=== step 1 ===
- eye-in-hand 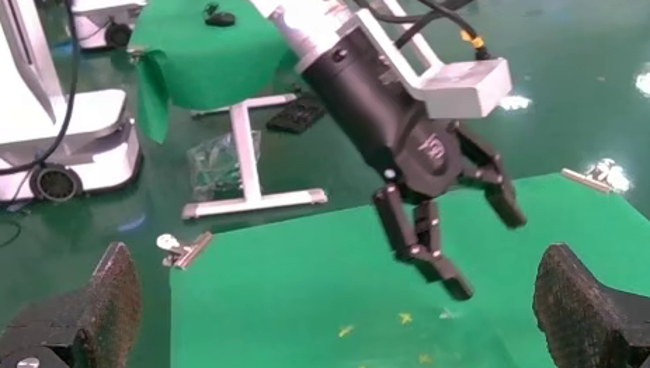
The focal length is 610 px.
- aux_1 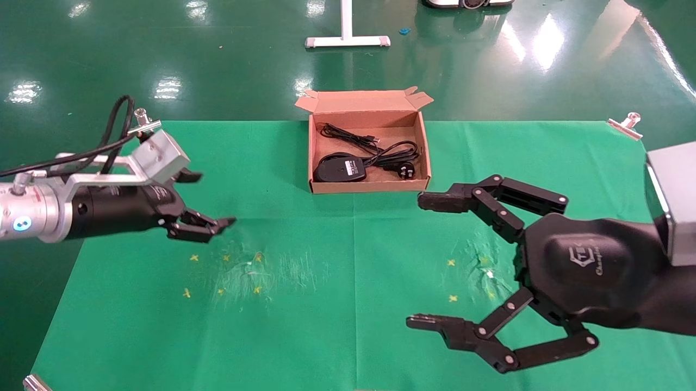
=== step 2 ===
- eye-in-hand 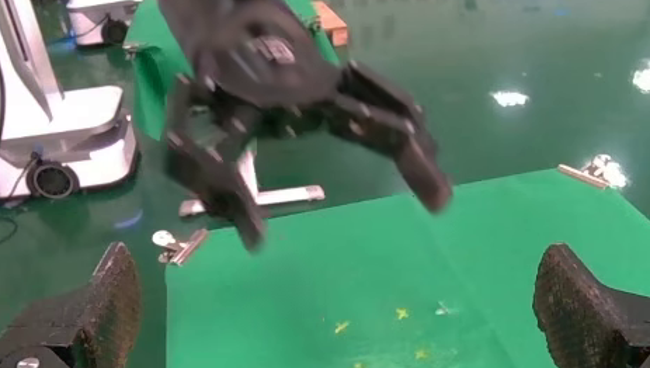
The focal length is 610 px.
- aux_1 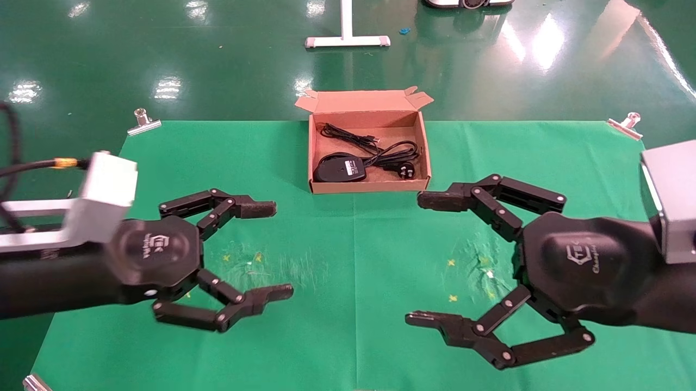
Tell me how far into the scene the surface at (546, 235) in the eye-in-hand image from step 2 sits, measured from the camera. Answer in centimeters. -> 75.5 centimeters
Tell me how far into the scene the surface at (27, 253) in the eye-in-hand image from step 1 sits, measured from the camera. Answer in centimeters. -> 198.6 centimeters
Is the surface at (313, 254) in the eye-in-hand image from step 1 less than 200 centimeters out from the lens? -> Yes
